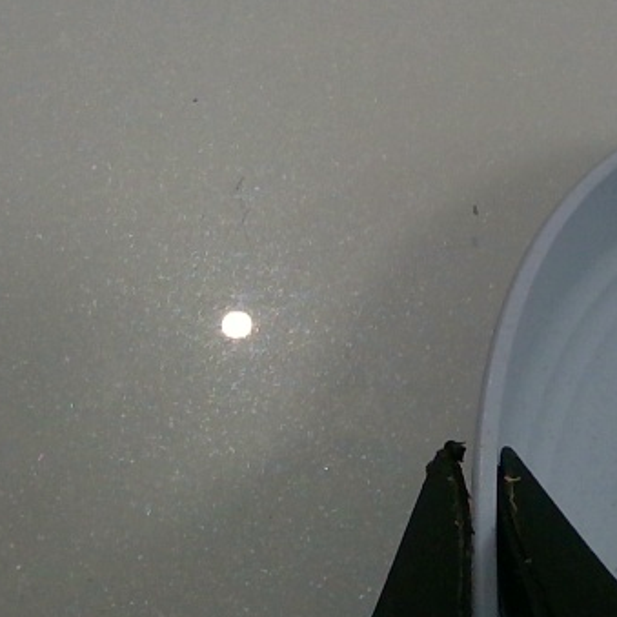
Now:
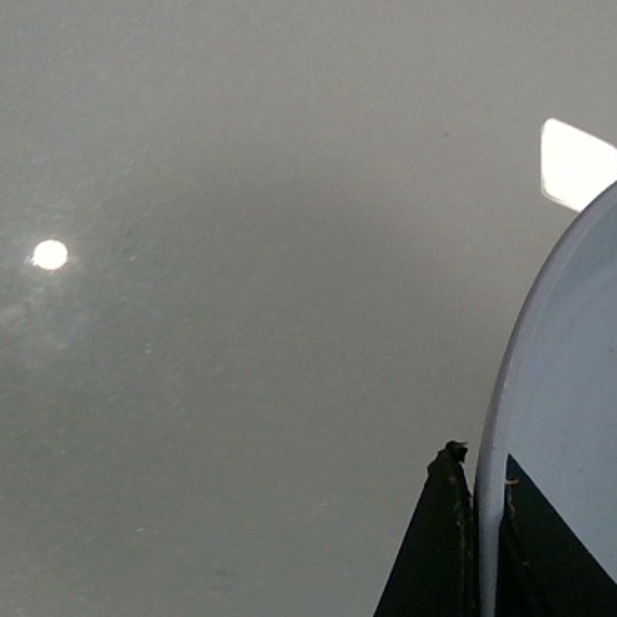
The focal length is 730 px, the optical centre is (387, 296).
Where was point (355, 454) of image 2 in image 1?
out of view
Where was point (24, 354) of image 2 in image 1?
hidden
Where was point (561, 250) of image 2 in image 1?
moved
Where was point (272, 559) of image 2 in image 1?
out of view
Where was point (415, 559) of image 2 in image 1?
on the gripper
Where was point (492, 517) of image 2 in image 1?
on the gripper
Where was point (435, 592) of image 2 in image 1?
on the gripper
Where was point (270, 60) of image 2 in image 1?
out of view
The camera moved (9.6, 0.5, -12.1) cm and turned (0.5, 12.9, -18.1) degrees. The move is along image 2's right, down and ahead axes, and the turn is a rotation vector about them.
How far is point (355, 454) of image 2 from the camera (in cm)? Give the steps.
Match in image 1: out of view, so can't triangulate
Depth ≈ 27.8 cm
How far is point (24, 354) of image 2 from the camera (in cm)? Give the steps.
Match in image 1: hidden, so can't triangulate
Depth ≈ 24.1 cm
